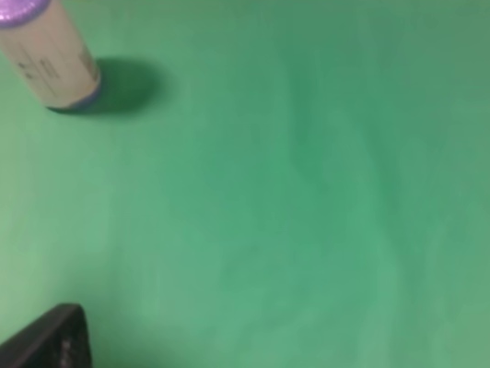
the purple-lidded jar left or right of hand: left
jaw tips to the purple-lidded jar forward along the tool axis: 0.34 metres
